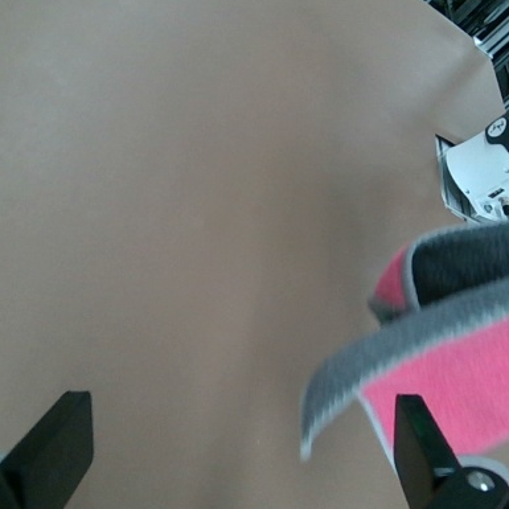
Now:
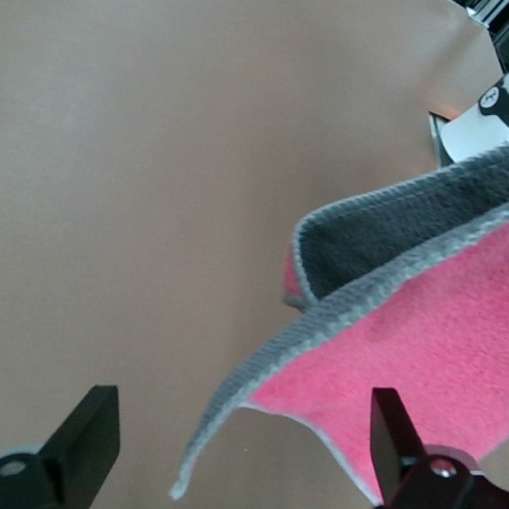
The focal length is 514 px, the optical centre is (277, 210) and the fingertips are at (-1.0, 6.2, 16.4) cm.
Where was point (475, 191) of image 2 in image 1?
out of view
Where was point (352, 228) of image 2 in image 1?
[458, 249]
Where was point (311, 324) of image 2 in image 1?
[428, 330]
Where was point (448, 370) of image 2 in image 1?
out of view
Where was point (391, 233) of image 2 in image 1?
[495, 256]
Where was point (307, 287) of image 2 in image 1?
[415, 298]
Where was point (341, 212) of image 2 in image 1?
[453, 235]
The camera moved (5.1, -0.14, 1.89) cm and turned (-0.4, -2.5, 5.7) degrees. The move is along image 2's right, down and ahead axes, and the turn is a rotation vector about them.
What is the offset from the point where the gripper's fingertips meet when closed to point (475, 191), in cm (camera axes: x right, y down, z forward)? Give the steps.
In image 1: out of view, so can't triangulate
Estimated depth ≈ 16.6 cm
Right of the camera = (x − centre x) × depth ÷ focal length = (475 − 277) × 16.6 ÷ 514 = 6.4 cm
Down from the camera = (y − centre y) × depth ÷ focal length = (191 − 210) × 16.6 ÷ 514 = -0.6 cm
Offset = (right, down, depth) − fingertips = (6.4, -0.6, 16.6) − (-1.0, 6.2, 16.4) = (7.4, -6.8, 0.2) cm
Would the fingertips close on that exact spot? no
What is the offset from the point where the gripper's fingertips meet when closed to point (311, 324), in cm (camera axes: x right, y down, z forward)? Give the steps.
In image 1: (428, 330)
Lens distortion: small
Corrected for the turn = (428, 330) rotated by (0.4, 2.5, -5.7) degrees = (464, 311)
Disparity in x = 464 − 311 = 153 px
Pixels from centre = 464 − 277 = 187 px
Depth = (focal length × move right − pixels from centre × move ahead) ÷ disparity = (514 × 5.1 − 187 × 1.89) ÷ 153 = (2621.4 − 353.43) ÷ 153 = 2267.97 ÷ 153 = 14.8 cm
Right of the camera = (x − centre x) × depth ÷ focal length = (311 − 277) × 14.8 ÷ 514 = 1.0 cm
Down from the camera = (y − centre y) × depth ÷ focal length = (324 − 210) × 14.8 ÷ 514 = 3.3 cm
Offset = (right, down, depth) − fingertips = (1.0, 3.3, 14.8) − (-1.0, 6.2, 16.4) = (2.0, -2.9, -1.6) cm
Would the fingertips close on that exact spot? no
